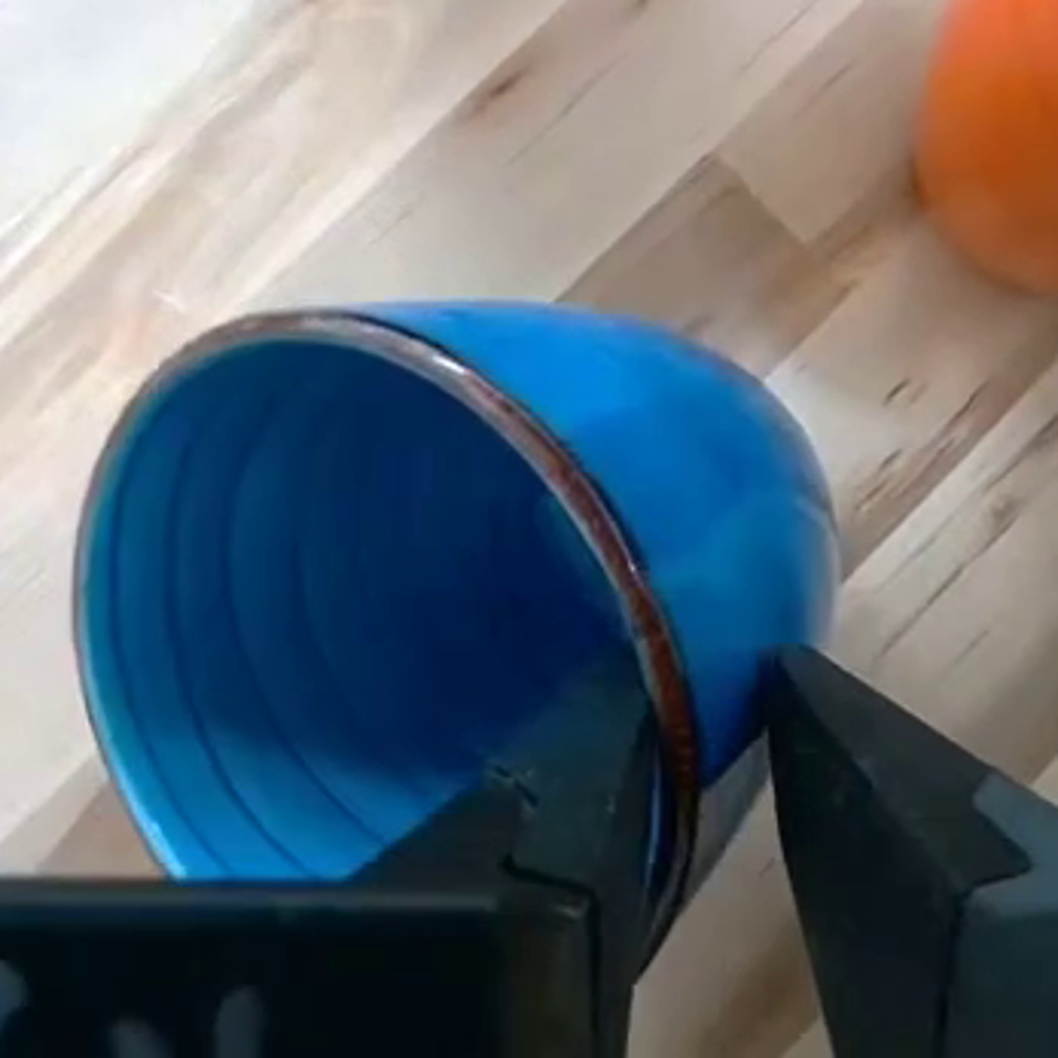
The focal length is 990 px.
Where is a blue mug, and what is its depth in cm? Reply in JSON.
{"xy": [440, 504], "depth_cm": 16.1}
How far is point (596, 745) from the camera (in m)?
0.078
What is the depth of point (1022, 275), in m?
0.205
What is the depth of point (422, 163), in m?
0.209
